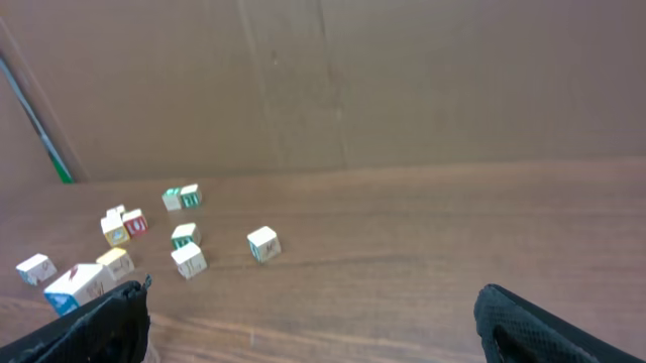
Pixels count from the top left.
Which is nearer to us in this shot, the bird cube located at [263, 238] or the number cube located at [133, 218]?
the bird cube
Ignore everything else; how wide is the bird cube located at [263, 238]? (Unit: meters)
0.035m
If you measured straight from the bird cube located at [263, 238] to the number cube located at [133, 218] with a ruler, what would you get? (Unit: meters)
0.274m
